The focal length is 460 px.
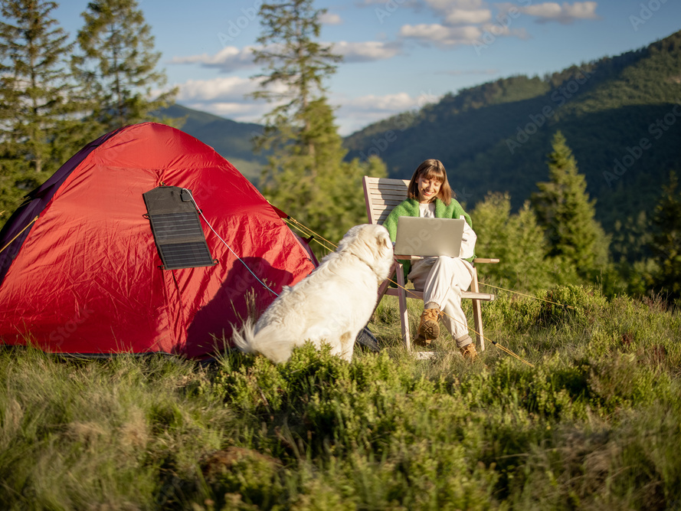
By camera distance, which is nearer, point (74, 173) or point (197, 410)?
point (197, 410)

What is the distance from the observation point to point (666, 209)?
117ft

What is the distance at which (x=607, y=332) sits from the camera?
4.24 m

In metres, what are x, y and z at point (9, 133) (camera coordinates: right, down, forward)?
(-12.35, -4.54, 17.19)

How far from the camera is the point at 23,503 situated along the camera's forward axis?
6.94 ft

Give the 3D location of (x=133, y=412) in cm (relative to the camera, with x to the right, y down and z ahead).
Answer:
(-119, 90, 265)

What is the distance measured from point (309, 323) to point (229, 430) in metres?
0.84

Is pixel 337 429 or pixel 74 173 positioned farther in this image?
pixel 74 173

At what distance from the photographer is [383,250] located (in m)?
3.63

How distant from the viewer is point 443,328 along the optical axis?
471cm

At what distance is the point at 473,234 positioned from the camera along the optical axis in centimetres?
422

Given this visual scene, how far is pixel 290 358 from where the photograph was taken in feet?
10.3

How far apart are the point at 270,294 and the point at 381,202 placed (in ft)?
5.29

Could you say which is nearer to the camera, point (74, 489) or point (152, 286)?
point (74, 489)

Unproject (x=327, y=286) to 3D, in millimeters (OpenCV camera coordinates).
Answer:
(-92, 223, 3275)

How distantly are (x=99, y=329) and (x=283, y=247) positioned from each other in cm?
173

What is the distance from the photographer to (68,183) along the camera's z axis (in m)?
4.03

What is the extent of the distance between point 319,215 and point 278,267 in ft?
59.1

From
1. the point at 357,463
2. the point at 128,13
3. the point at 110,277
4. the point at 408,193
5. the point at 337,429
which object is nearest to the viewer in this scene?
the point at 357,463

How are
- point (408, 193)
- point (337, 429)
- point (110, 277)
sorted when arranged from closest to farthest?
point (337, 429)
point (110, 277)
point (408, 193)

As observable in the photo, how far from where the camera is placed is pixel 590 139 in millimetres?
78912

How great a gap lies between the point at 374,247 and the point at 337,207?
17.9 meters

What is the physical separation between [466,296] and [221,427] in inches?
89.3
